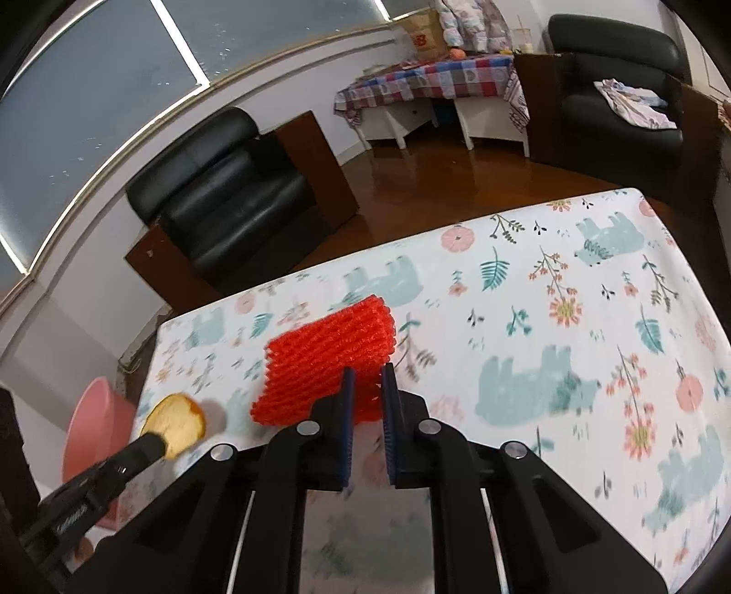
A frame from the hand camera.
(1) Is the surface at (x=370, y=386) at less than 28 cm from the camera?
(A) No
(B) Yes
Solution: (B)
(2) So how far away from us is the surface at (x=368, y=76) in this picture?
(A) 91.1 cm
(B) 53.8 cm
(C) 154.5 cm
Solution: (C)
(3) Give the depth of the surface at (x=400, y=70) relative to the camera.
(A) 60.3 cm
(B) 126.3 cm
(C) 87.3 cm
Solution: (B)
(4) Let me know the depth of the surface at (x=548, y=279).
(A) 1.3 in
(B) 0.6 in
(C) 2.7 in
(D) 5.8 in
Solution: (D)
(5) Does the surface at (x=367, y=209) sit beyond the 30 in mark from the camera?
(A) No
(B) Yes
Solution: (B)
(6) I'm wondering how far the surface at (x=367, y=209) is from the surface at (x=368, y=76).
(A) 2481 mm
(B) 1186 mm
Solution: (B)
